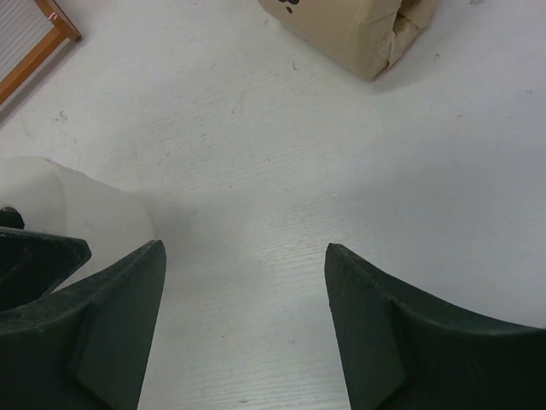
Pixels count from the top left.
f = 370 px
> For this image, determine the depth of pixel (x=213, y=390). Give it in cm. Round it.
28 cm
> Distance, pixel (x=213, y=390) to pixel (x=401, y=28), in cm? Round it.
29 cm
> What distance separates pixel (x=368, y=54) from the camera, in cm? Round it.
25 cm
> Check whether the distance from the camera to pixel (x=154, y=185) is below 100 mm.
no
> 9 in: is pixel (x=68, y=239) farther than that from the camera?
no
